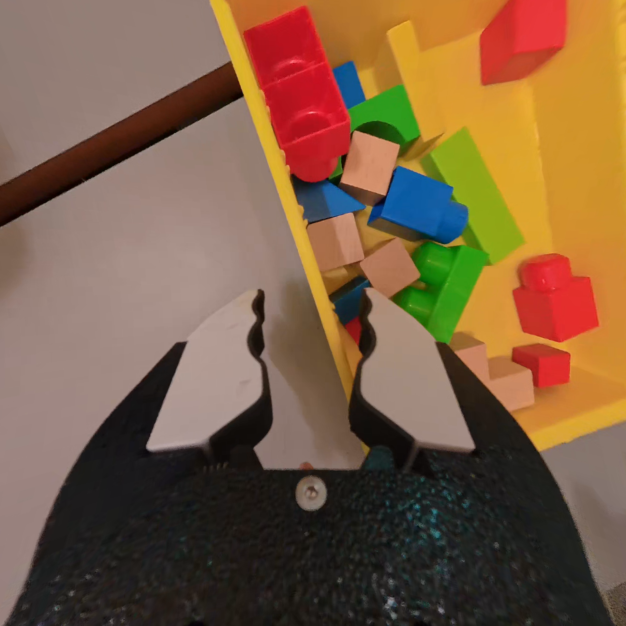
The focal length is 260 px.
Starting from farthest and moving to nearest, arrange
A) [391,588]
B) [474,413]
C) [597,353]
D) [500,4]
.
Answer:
[597,353] → [500,4] → [474,413] → [391,588]

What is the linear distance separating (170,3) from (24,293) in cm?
20.8

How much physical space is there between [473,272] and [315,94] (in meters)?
0.14

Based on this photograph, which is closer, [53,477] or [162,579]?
[162,579]

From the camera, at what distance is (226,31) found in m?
0.08

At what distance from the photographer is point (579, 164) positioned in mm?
172

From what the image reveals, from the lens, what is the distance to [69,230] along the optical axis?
6.95 inches

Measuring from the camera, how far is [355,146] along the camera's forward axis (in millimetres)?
154

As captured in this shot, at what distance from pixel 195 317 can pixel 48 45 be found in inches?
7.20

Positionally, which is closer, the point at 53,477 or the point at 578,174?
the point at 578,174

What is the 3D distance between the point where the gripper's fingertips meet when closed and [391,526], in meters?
0.11

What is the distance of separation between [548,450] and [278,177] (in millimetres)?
333

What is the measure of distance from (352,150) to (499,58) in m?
0.11

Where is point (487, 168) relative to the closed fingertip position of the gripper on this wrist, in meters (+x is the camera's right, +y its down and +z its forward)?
(0.127, -0.094, 0.048)

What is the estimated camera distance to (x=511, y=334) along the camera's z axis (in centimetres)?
21.8

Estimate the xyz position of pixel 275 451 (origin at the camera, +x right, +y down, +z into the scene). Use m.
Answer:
(-0.031, 0.117, 0.221)

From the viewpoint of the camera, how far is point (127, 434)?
6.2cm

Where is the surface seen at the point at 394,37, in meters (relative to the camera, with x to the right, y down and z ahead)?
(0.045, -0.151, 0.145)

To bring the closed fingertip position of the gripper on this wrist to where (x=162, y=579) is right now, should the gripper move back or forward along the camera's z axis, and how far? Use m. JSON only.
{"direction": "back", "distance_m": 0.103}

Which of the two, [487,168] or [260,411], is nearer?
[260,411]

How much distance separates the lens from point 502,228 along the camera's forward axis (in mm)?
183

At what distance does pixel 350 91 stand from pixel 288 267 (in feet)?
0.38

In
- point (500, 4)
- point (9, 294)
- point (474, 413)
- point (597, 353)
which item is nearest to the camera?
point (474, 413)

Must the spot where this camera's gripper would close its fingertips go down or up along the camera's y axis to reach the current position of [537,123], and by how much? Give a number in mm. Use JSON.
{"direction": "up", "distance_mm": 123}

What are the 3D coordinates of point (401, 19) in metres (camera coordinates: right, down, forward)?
(0.049, -0.161, 0.144)

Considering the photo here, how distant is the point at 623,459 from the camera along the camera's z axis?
10.11 inches

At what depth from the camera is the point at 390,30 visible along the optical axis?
0.472 ft
